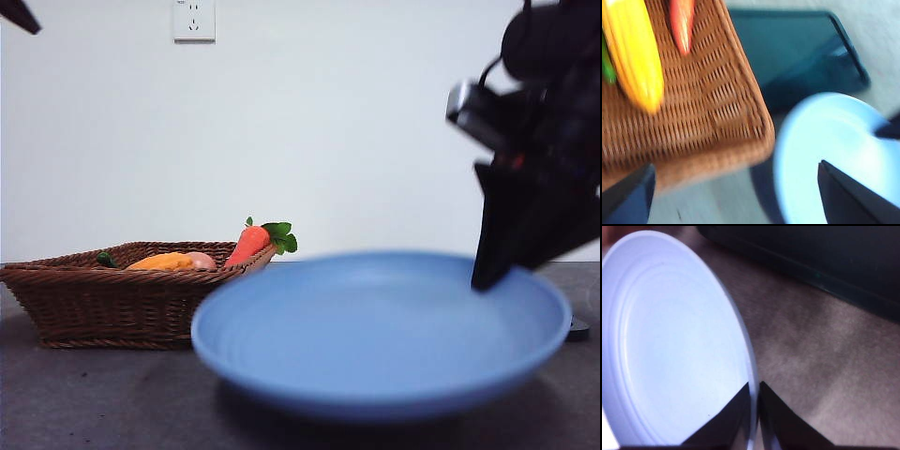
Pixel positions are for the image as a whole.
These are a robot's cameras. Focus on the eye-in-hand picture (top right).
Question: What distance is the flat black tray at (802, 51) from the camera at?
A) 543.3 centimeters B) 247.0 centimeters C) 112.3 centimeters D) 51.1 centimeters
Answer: D

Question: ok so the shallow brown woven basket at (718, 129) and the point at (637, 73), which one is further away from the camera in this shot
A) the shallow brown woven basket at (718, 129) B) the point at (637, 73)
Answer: A

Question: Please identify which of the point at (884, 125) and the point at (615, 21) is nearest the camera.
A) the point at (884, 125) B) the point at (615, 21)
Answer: B

